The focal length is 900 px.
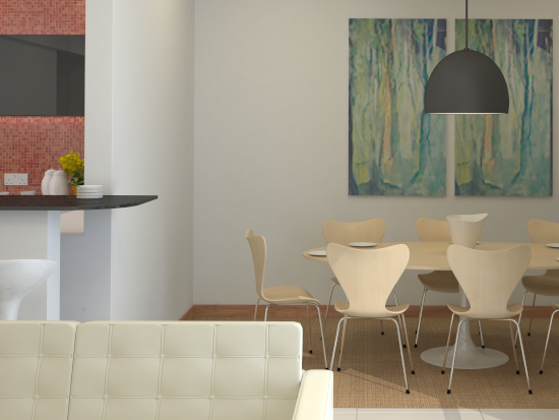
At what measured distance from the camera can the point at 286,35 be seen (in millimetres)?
7583

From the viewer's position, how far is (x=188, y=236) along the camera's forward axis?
7.60 metres

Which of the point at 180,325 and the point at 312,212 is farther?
the point at 312,212

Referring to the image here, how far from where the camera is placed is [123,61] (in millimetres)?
5458

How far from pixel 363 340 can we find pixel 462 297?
0.97m

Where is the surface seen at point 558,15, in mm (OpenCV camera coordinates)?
(2363, -1637, 7349)

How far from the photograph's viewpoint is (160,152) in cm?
649

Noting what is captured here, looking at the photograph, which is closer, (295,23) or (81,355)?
(81,355)

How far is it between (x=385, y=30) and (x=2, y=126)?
3.36 meters

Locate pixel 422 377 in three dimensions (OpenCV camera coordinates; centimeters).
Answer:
(92, 108, 588)

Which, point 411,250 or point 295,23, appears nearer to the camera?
point 411,250

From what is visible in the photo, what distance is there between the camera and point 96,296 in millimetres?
5366

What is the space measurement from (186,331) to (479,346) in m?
3.92

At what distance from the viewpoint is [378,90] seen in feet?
24.7

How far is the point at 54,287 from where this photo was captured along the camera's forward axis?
191 inches

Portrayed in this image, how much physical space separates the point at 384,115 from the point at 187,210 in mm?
1817

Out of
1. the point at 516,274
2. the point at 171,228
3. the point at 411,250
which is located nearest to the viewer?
the point at 516,274

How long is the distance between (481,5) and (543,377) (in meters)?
3.23

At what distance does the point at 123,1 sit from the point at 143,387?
9.59ft

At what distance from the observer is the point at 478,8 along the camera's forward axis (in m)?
7.41

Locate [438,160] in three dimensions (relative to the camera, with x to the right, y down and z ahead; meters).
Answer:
(1.34, -0.42, 7.54)

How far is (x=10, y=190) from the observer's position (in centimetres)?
793

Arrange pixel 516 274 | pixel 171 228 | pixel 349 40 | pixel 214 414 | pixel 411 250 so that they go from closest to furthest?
pixel 214 414 < pixel 516 274 < pixel 411 250 < pixel 171 228 < pixel 349 40
